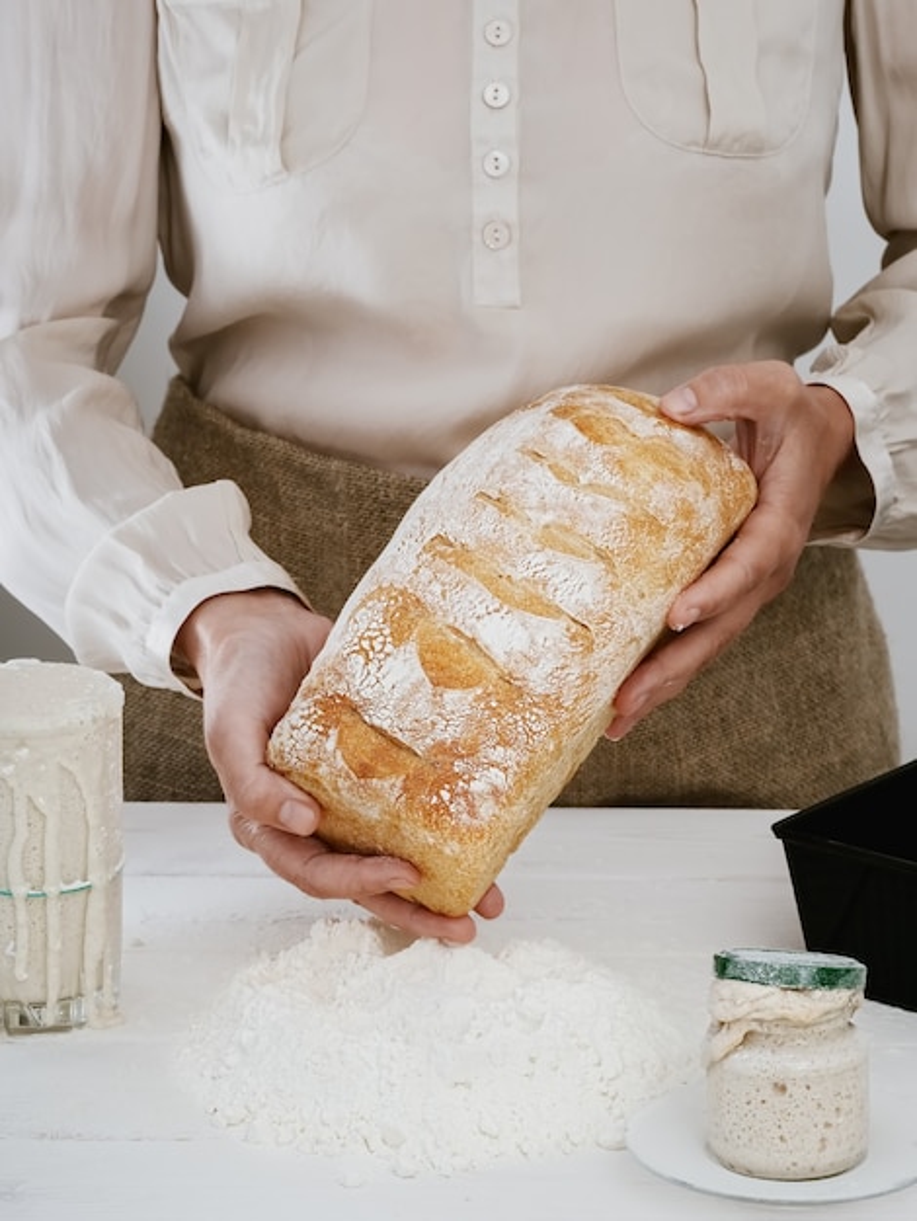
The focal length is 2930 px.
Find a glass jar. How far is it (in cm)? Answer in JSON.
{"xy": [787, 1063], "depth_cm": 106.4}
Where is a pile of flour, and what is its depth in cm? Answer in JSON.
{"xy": [430, 1052], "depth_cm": 114.7}
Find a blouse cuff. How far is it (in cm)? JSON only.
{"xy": [164, 580], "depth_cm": 141.5}
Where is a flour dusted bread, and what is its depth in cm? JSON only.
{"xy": [506, 632], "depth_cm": 122.3}
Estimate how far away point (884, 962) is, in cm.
124.0
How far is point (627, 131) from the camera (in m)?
1.54
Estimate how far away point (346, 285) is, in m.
1.56
